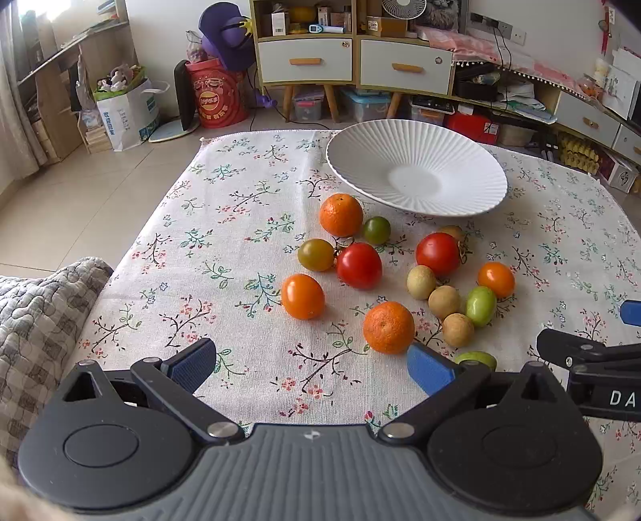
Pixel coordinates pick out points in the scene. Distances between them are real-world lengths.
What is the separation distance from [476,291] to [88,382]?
24.6cm

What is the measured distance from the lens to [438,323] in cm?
22.0

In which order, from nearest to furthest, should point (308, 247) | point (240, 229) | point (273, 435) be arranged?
1. point (273, 435)
2. point (308, 247)
3. point (240, 229)

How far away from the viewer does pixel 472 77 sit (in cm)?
83.8

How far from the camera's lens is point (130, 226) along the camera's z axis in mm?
849

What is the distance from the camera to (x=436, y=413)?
6.5 centimetres

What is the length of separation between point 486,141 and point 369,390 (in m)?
1.302

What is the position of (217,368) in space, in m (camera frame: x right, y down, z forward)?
(-0.070, 0.070, 0.206)

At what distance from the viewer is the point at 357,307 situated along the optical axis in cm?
23.4

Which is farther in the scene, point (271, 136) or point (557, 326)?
point (271, 136)

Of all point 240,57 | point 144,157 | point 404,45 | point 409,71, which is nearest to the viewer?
point 404,45

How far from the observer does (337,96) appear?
109.3cm

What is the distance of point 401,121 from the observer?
1.172 feet

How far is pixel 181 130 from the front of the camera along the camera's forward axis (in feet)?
3.935

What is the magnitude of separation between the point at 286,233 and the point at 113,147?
4.958 ft

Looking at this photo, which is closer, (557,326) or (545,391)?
(545,391)

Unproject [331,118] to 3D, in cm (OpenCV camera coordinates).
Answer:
(8.4, -67.6, 116.9)

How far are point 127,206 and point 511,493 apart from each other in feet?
3.832

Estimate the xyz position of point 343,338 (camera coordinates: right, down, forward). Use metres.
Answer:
(0.024, 0.047, 0.219)

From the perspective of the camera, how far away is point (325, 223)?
271 millimetres

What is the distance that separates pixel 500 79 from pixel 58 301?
1.434 metres

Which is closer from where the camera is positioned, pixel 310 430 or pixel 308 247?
pixel 310 430

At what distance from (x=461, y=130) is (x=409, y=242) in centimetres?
110.1
